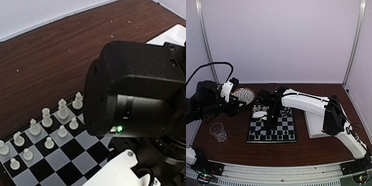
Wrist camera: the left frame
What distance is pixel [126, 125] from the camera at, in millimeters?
152 mm.
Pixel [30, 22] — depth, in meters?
0.637 m.
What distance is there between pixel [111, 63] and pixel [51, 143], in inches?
10.2 in.
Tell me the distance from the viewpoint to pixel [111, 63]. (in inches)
5.6 in.
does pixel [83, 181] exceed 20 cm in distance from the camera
Yes.
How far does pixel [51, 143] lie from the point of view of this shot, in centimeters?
36.6 cm.
